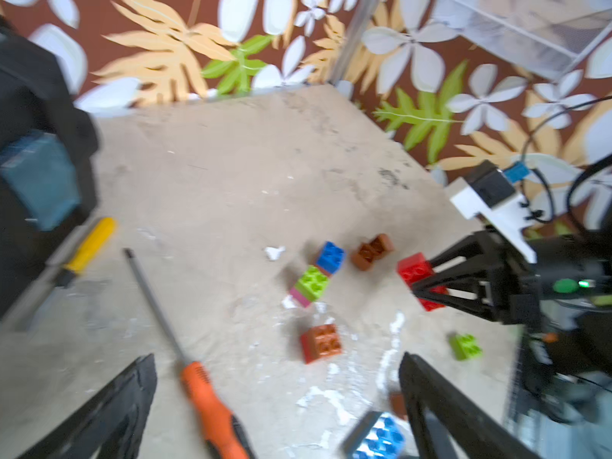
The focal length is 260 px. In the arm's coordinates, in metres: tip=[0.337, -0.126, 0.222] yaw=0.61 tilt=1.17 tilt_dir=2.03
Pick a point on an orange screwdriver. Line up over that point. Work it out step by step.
Orange screwdriver: at (223, 434)
Spot straight below the gripper: (213, 415)
Error right in the picture ≈ 0.010 m
Error up in the picture ≈ -0.013 m
Picture right, in the arm's axes = (cos(yaw), sin(yaw)) = (cos(0.61), sin(0.61)) = (0.820, 0.573)
Picture up, in the arm's axes = (-sin(yaw), cos(yaw)) = (-0.573, 0.820)
Move = error right · picture right + error up · picture up = 0.010 · (0.820, 0.573) + (-0.013) · (-0.573, 0.820) = (0.016, -0.005) m
New position = tip + move = (0.337, -0.126) + (0.016, -0.005) = (0.353, -0.131) m
Length of the move = √(0.016² + (-0.005)²) = 0.017 m
Lined up already (within 0.02 m)? 0.017 < 0.02, so yes
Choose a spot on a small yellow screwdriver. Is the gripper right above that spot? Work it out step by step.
Small yellow screwdriver: at (88, 249)
Spot straight below the gripper: (213, 415)
Error right in the picture ≈ -0.156 m
Error up in the picture ≈ 0.137 m
Picture right, in the arm's axes = (cos(yaw), sin(yaw)) = (cos(0.61), sin(0.61)) = (0.820, 0.573)
Picture up, in the arm's axes = (-sin(yaw), cos(yaw)) = (-0.573, 0.820)
Move = error right · picture right + error up · picture up = -0.156 · (0.820, 0.573) + 0.137 · (-0.573, 0.820) = (-0.206, 0.023) m
New position = tip + move = (0.337, -0.126) + (-0.206, 0.023) = (0.131, -0.103) m
Length of the move = √((-0.206)² + 0.023²) = 0.207 m
Lined up (within 0.02 m)? 0.207 ≥ 0.02, so no
